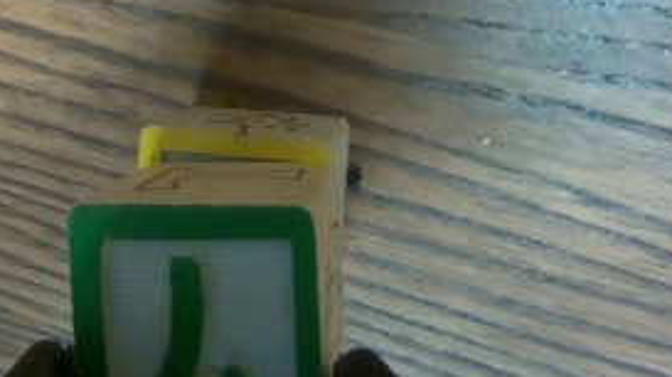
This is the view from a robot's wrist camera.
farther from camera: the spot at <530, 311> than the spot at <168, 193>? True or false?
Answer: True
Could you estimate how far the spot at <299, 62> is from the camera?
Answer: Around 5.7 inches
which is nearer, the spot at <289, 92> or the spot at <331, 373>
Answer: The spot at <331, 373>
Guess how far the spot at <30, 311> is from the lens.
Answer: Around 6.3 inches
Please report the distance between the lens and the spot at <592, 370>.
Answer: Around 6.0 inches
What's the spatial distance between the spot at <530, 311> and the spot at <30, 311>?
Answer: Around 3.8 inches
How distant is the spot at <289, 92> from the spot at <331, 373>?
Answer: Around 2.6 inches
Estimate how far the spot at <299, 62> lies from the spot at <592, 370> in the physical scene.
Answer: Around 3.0 inches
